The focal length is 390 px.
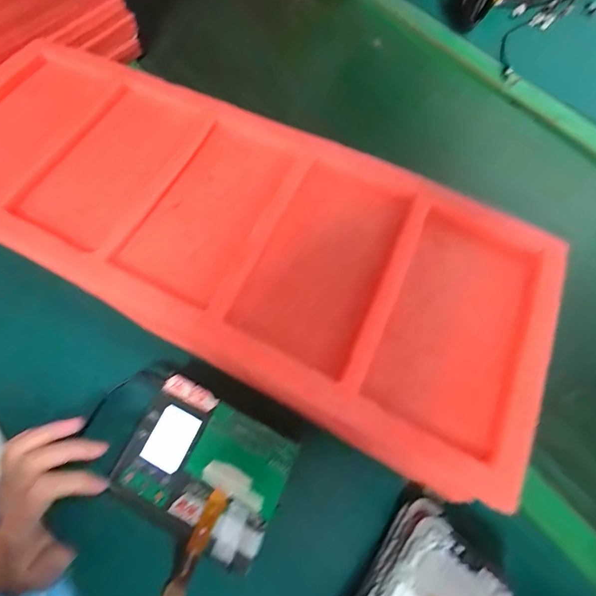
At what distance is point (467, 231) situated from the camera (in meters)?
0.329

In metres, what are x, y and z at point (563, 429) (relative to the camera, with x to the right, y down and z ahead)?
(0.253, 0.122, 0.420)

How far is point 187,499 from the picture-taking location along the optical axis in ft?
1.016

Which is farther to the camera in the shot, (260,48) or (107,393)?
(260,48)

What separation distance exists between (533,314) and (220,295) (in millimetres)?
231

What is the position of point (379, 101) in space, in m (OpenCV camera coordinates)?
(0.111, -0.271, 0.516)

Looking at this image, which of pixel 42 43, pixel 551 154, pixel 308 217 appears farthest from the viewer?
pixel 551 154

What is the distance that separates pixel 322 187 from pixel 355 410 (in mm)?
177

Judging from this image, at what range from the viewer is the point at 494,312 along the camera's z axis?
30.9 centimetres

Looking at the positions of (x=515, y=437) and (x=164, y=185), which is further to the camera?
(x=164, y=185)

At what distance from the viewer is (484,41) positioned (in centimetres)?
62.4

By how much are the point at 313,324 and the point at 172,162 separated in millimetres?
191

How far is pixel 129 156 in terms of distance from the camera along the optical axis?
1.071 feet

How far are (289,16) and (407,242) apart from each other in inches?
18.15

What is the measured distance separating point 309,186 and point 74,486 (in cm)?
29.2

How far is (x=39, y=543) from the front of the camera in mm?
293

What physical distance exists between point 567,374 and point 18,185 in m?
0.551

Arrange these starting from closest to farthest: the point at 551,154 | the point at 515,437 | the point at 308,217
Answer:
the point at 515,437
the point at 308,217
the point at 551,154

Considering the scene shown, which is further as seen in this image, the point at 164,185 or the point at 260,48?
the point at 260,48

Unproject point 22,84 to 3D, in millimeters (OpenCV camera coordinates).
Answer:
(-278, -215, 344)

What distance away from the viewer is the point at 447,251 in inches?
12.67

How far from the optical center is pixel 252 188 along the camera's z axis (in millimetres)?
320

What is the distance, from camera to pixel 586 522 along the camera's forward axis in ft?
1.279
